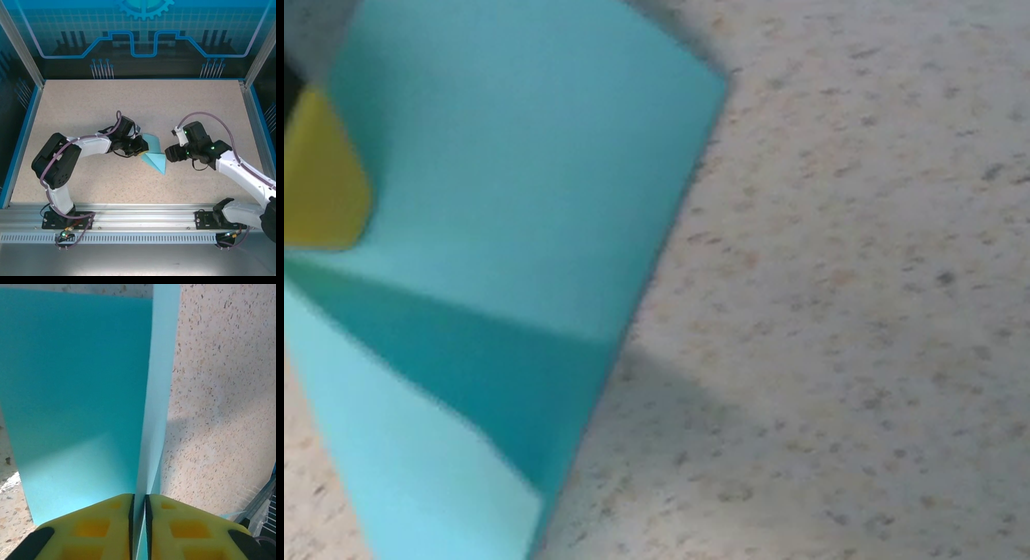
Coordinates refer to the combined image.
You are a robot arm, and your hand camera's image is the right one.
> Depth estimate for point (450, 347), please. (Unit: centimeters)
20 cm
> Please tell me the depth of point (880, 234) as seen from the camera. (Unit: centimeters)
22 cm
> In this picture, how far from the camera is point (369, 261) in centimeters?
19 cm
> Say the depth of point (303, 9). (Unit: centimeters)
26 cm
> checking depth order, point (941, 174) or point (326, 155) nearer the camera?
Point (326, 155)
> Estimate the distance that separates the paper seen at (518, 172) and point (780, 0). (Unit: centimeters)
9 cm
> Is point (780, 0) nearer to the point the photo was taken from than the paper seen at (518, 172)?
No
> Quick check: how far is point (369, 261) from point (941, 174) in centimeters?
15 cm
